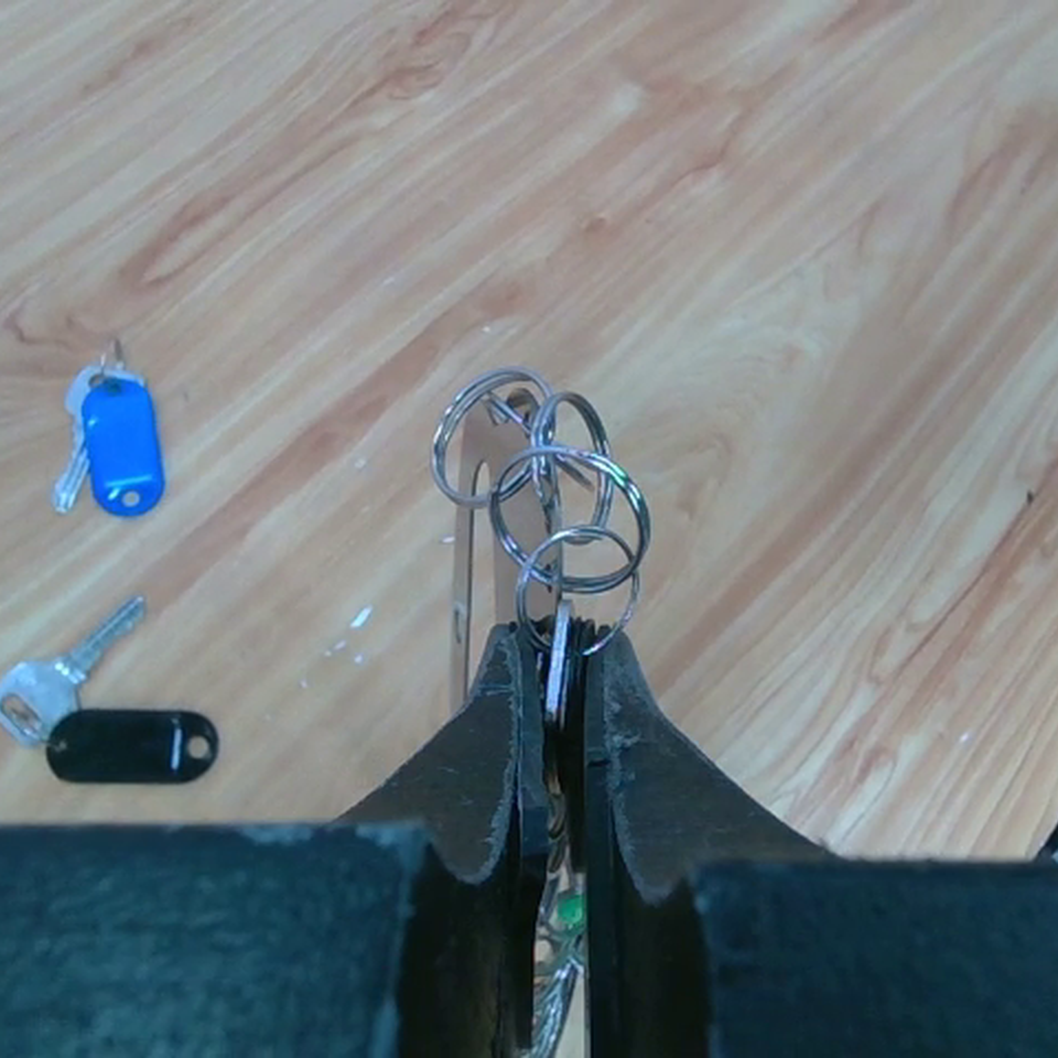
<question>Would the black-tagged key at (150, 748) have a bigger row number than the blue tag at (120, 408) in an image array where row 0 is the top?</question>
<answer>yes</answer>
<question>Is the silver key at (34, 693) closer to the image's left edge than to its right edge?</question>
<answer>yes</answer>
